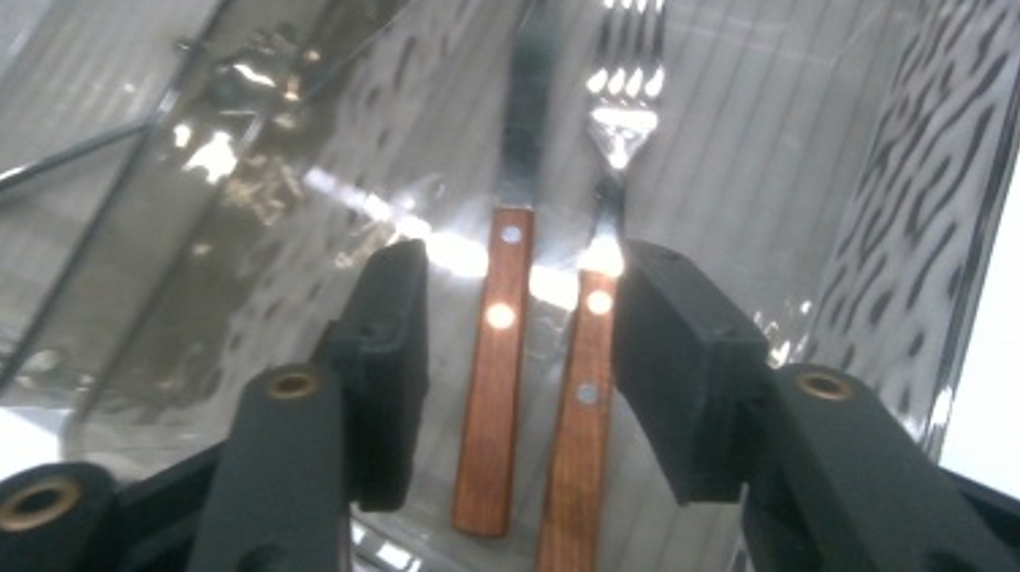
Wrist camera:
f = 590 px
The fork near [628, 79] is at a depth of 214 millimeters.
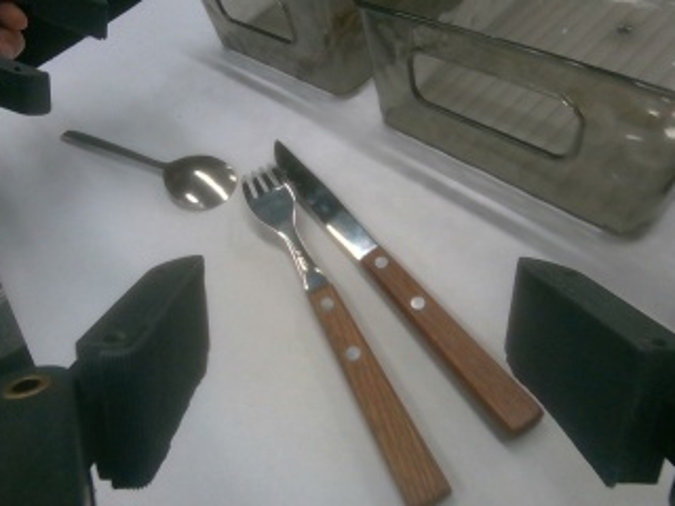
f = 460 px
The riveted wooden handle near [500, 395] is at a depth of 167 millimeters.
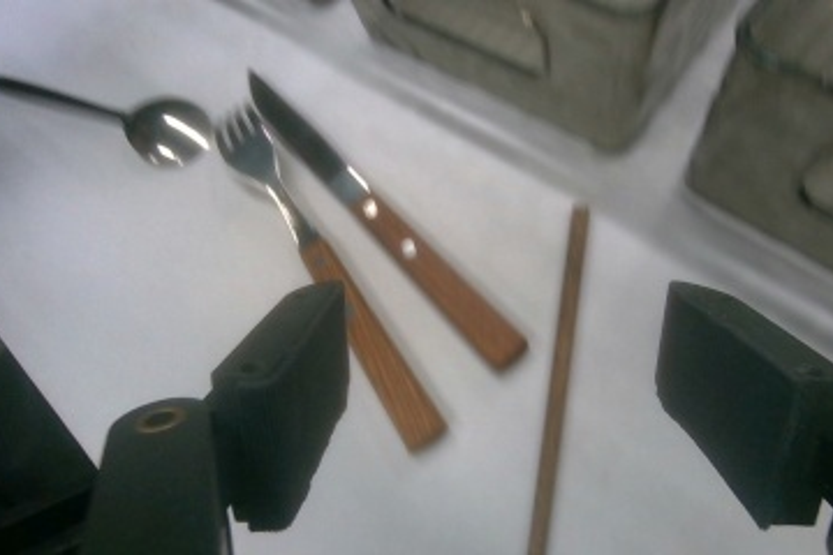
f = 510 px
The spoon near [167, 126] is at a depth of 270 millimeters.
